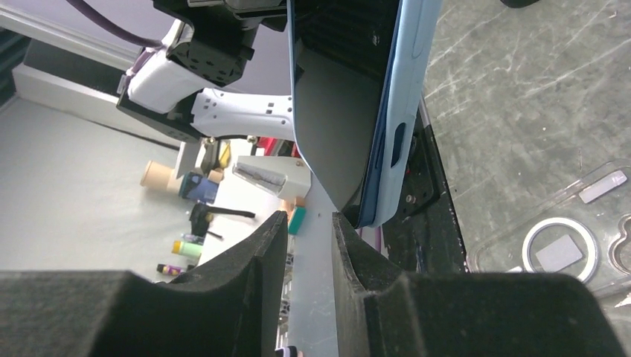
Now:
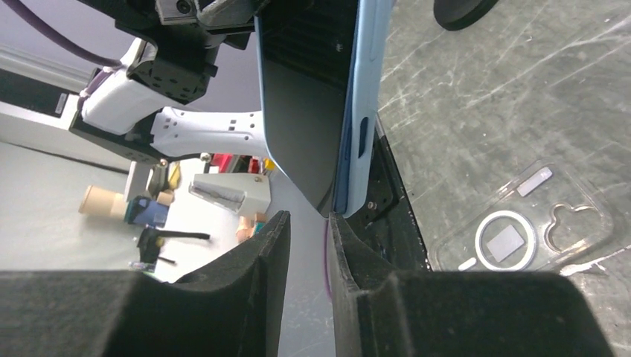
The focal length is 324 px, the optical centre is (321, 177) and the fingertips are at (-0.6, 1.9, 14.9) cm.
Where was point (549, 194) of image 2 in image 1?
[620, 203]
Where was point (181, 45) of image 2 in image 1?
[217, 26]
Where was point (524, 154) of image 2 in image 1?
[593, 153]
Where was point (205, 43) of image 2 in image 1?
[241, 24]
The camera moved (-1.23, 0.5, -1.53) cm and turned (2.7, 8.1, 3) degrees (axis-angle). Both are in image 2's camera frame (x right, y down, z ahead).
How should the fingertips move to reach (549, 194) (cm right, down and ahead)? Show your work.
Same point in image 1: (620, 203)
Lens distortion: small
With the camera's turn undone = (620, 203) rotated by (-2.7, -8.1, -3) degrees = (547, 202)
Disparity in y = 202 - 194 = 8 px, too small to triangulate
Depth by eye: about 25.8 cm
Right of the camera: about 18.4 cm
Down from the camera: about 1.4 cm
From the fingertips = (right, down, depth) - fingertips = (18.4, 1.4, 25.8) - (-0.6, 1.9, 14.9) = (19.0, -0.5, 10.9) cm
Would closing now pinch that exact spot? no
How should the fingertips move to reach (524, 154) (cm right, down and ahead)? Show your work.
Same point in image 1: (593, 153)
Lens distortion: small
With the camera's turn undone = (593, 153) rotated by (-2.7, -8.1, -3) degrees = (521, 158)
Disparity in y = 158 - 154 = 4 px, too small to triangulate
Depth by eye: about 28.5 cm
Right of the camera: about 18.1 cm
Down from the camera: about -2.0 cm
From the fingertips = (right, down, depth) - fingertips = (18.1, -2.0, 28.5) - (-0.6, 1.9, 14.9) = (18.7, -3.9, 13.6) cm
Would closing now pinch that exact spot? no
